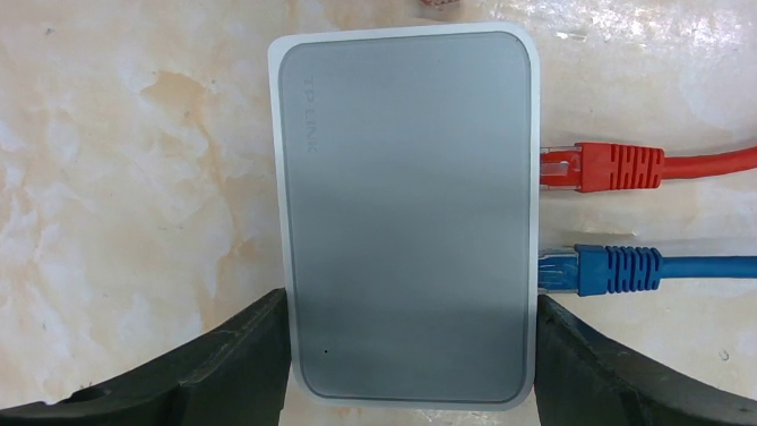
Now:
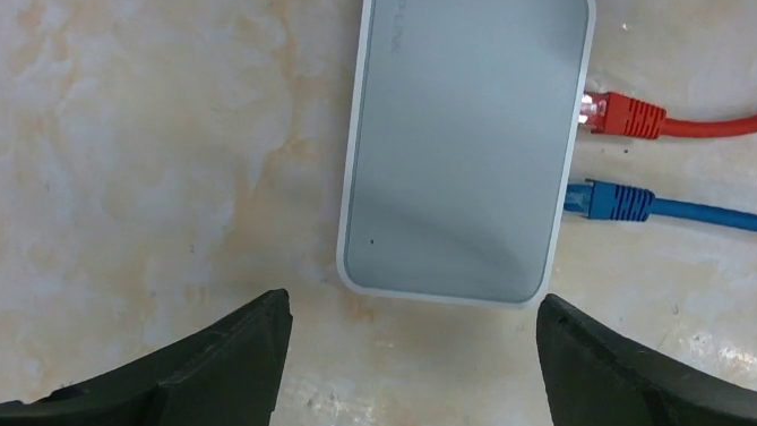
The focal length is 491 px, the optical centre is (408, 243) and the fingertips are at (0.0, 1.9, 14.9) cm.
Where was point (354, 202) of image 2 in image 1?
[300, 312]
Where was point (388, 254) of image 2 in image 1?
[348, 363]
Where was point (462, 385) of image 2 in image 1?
out of view
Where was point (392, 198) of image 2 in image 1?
[337, 302]
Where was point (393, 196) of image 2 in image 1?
[338, 300]
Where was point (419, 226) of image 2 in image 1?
[372, 328]
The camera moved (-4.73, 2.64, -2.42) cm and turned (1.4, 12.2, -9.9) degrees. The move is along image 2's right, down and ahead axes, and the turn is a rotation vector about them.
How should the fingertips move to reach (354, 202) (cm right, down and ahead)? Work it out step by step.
Same point in image 1: (300, 312)
Lens distortion: small
With the camera's turn undone = (300, 312) rotated by (-1.4, -12.2, 9.9) degrees = (170, 299)
Disparity in x = 170 - 354 = -184 px
Pixels from centre = 170 - 408 = -238 px
Depth = (focal length · move right - pixels from centre · move ahead) / disparity = (491 · (-4.73) - (-238) · (-2.42)) / (-184) = (-2322.43 - 575.96) / (-184) = -2898.39 / (-184) = 15.8 cm
Right of the camera = (x - centre x) · depth / focal length = (354 - 408) · 15.8 / 491 = -1.7 cm
Down from the camera = (y - centre y) · depth / focal length = (202 - 243) · 15.8 / 491 = -1.3 cm
Offset = (right, down, depth) - fingertips = (-1.7, -1.3, 15.8) - (0.0, 1.9, 14.9) = (-1.7, -3.2, 0.9) cm
Between the fingers? no
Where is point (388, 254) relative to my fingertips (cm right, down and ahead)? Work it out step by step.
Same point in image 1: (348, 363)
Lens distortion: small
With the camera's turn undone = (348, 363) rotated by (-1.4, -12.2, 9.9) degrees = (214, 361)
Disparity in x = 214 - 388 = -174 px
Pixels from centre = 214 - 408 = -194 px
Depth = (focal length · move right - pixels from centre · move ahead) / disparity = (491 · (-4.73) - (-194) · (-2.42)) / (-174) = (-2322.43 - 469.48) / (-174) = -2791.91 / (-174) = 16.0 cm
Right of the camera = (x - centre x) · depth / focal length = (388 - 408) · 16.0 / 491 = -0.7 cm
Down from the camera = (y - centre y) · depth / focal length = (254 - 243) · 16.0 / 491 = 0.4 cm
Offset = (right, down, depth) - fingertips = (-0.7, 0.4, 16.0) - (0.0, 1.9, 14.9) = (-0.7, -1.5, 1.1) cm
Between the fingers? no
